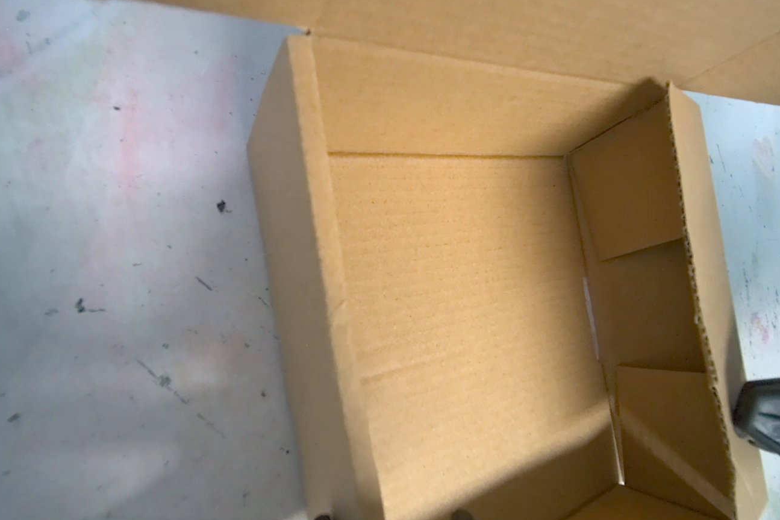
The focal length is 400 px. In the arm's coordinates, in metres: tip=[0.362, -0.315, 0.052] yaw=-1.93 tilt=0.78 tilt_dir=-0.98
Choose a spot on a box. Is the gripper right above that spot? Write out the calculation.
Box: at (500, 293)
Where the gripper would land: (336, 477)
Offset right in the image ≈ 0.069 m
Offset up in the image ≈ 0.057 m
Image right, in the arm's axes = (cos(yaw), sin(yaw)) = (cos(-1.93), sin(-1.93)) = (-0.352, -0.936)
Image up, in the arm's axes = (-sin(yaw), cos(yaw)) = (0.936, -0.352)
Move = offset right * image right + offset up * image up = 0.069 * (-0.352, -0.936) + 0.057 * (0.936, -0.352) = (0.029, -0.085) m
Target = tip + move = (0.362, -0.315) + (0.029, -0.085) = (0.391, -0.400) m
Length of the move = sqrt(0.029^2 + (-0.085)^2) = 0.090 m
Lined up (within 0.02 m)? 0.090 >= 0.02, so no
